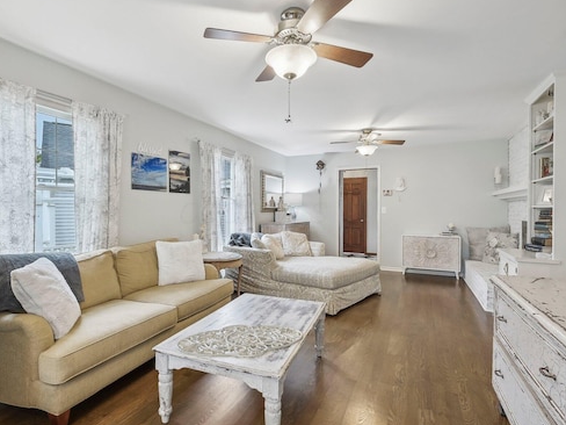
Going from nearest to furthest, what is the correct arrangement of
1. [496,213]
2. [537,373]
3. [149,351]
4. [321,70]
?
[537,373] → [149,351] → [321,70] → [496,213]

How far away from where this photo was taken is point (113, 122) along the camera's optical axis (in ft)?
9.89

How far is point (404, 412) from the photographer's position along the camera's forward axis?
2023 mm

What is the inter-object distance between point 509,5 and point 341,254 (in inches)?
227

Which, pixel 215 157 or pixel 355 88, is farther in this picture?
pixel 215 157

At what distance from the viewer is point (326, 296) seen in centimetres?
383

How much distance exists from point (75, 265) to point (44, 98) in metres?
1.41

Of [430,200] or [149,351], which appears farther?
[430,200]

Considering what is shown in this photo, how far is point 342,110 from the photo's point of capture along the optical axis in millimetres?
4026

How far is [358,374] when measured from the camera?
2469mm

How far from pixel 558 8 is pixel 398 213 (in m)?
4.76

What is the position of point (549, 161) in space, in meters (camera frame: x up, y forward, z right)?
(0.53, 3.65, 2.76)

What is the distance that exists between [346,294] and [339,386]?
1.75 metres

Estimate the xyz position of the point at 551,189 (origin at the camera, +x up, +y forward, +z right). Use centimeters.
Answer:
(23, 351, 267)

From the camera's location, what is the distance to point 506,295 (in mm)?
1876

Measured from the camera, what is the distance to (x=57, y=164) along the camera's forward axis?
2646mm

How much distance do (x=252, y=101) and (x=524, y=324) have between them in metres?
3.06

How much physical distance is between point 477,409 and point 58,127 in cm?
376

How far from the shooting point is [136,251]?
2997mm

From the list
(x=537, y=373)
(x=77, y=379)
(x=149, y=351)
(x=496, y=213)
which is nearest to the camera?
(x=537, y=373)

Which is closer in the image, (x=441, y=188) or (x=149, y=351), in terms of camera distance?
(x=149, y=351)

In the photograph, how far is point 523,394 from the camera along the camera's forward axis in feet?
5.14

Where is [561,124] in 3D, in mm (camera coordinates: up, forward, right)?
(766, 3053, 2411)
